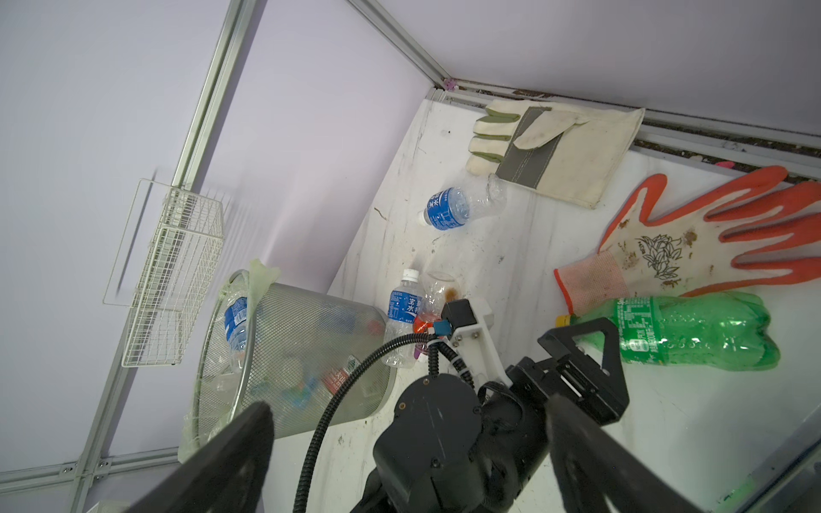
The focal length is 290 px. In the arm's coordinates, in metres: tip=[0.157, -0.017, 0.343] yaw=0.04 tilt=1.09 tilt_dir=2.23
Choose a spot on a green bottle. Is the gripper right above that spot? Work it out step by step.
Green bottle: at (711, 328)
Going straight down, the gripper lands at: (590, 381)
Gap right in the image ≈ 0.066 m
Gap up in the image ≈ 0.035 m
Image right, in the arm's axes = (cos(yaw), sin(yaw)) = (cos(0.04), sin(0.04)) = (0.999, 0.040)
Image up, in the arm's axes = (-sin(yaw), cos(yaw)) = (-0.040, 0.999)
Move = gap right · image right + gap up · image up = 0.066 · (0.999, 0.040) + 0.035 · (-0.040, 0.999) = (0.065, 0.038) m
New position = tip + move = (0.157, -0.017) + (0.065, 0.038) = (0.222, 0.021) m
Length of the move = √(0.065² + 0.038²) = 0.075 m
Lined up (within 0.02 m)? 0.075 ≥ 0.02, so no
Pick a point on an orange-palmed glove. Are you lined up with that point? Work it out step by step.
Orange-palmed glove: at (671, 255)
Going straight down, the gripper lands at: (590, 381)
Gap right in the image ≈ 0.054 m
Gap up in the image ≈ 0.106 m
Image right, in the arm's axes = (cos(yaw), sin(yaw)) = (cos(0.04), sin(0.04)) = (0.999, 0.040)
Image up, in the arm's axes = (-sin(yaw), cos(yaw)) = (-0.040, 0.999)
Move = gap right · image right + gap up · image up = 0.054 · (0.999, 0.040) + 0.106 · (-0.040, 0.999) = (0.050, 0.108) m
New position = tip + move = (0.157, -0.017) + (0.050, 0.108) = (0.207, 0.091) m
Length of the move = √(0.050² + 0.108²) = 0.119 m
Lined up (within 0.02 m)? 0.119 ≥ 0.02, so no
